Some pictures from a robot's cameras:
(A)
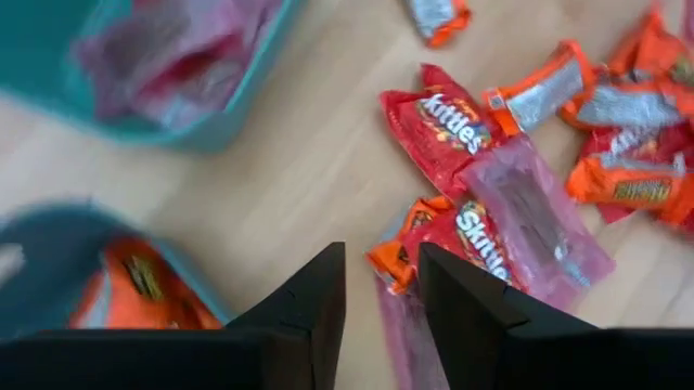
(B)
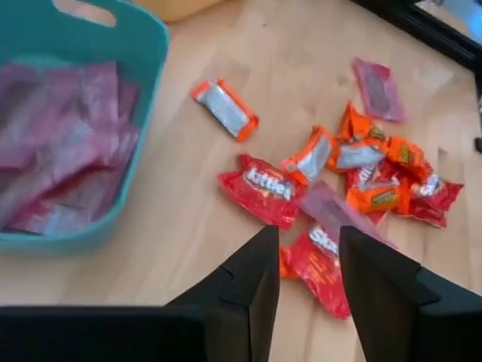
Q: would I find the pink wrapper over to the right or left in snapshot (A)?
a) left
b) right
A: b)
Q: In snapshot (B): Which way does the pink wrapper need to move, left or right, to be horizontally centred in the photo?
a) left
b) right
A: a)
